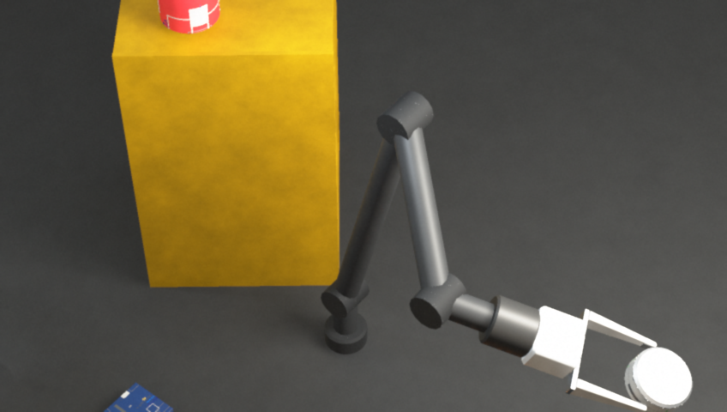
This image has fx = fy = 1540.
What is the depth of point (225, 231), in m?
2.46
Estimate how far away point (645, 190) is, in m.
2.71
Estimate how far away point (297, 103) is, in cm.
225.9
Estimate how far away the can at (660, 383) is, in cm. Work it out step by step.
Real size ≈ 8.5 cm
Edge pixels: (635, 358), (681, 404)
Size in pixels = √((681 - 635)² + (404 - 358)²) = 65 px
Distance from the camera = focal length · real size / size in pixels = 1540 · 8.5 / 65 = 201.4 cm
